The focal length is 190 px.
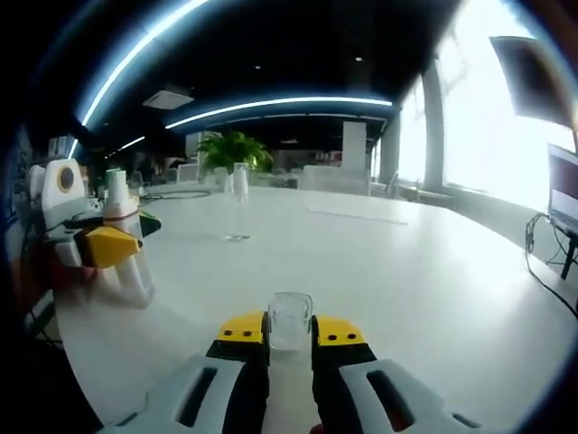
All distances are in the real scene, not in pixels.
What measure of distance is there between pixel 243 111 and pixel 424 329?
4886mm

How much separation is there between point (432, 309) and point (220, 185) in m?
0.983

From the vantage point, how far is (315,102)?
3.681 meters

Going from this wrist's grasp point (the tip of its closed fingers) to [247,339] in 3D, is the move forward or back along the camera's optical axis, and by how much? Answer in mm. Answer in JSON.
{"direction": "back", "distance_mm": 55}

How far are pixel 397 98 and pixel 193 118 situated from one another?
480.3 centimetres

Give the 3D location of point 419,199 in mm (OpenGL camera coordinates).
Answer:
(1017, 202, -1373)

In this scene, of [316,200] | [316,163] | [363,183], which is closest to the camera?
[316,200]

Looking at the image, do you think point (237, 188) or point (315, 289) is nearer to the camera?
point (315, 289)

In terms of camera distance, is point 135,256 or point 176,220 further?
point 176,220

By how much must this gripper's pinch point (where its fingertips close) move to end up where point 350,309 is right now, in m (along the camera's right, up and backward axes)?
(0.035, -0.021, -0.026)

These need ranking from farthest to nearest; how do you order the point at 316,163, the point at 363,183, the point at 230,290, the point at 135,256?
the point at 316,163
the point at 363,183
the point at 230,290
the point at 135,256

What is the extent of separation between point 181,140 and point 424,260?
19.325ft

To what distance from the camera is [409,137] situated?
2875mm

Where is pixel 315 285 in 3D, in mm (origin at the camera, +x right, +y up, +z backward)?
(18, -65, -193)

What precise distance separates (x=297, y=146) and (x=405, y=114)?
9.358 feet

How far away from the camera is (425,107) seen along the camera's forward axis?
193.2 cm

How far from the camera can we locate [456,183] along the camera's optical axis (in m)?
1.387

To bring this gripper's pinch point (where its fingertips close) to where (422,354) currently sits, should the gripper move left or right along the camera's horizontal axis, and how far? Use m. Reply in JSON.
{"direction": "right", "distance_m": 0.078}

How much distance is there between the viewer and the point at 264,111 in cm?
399.2

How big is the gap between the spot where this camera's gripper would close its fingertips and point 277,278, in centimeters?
8.1

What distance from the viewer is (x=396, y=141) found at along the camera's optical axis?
3707mm

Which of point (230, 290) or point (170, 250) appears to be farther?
point (170, 250)

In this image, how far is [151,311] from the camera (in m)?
0.117

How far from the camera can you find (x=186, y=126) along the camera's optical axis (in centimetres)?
405.6

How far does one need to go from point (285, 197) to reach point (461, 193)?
5.211 feet

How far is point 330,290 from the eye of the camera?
184 millimetres

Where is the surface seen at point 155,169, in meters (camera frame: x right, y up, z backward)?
(-3.903, 1.477, -4.044)
